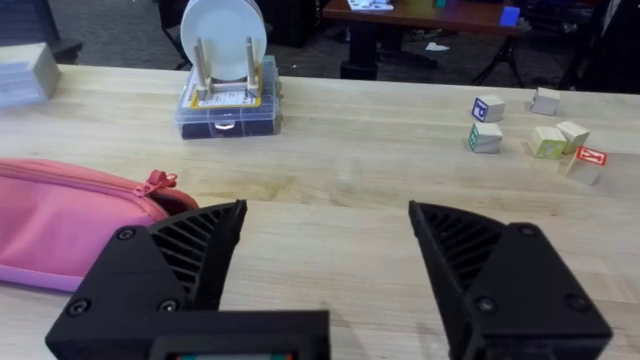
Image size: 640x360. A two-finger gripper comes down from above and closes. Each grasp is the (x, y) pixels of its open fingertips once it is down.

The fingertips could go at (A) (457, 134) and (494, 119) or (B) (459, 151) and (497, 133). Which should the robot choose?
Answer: B

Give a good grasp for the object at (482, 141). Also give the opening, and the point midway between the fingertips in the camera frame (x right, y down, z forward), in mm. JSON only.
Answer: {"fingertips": [[459, 130], [499, 161]], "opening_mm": 76, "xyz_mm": [204, -40, 485]}

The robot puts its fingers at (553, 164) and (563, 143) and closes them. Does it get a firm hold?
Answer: No

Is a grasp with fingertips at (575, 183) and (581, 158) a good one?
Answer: Yes

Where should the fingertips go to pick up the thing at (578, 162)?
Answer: [[558, 162], [607, 180]]

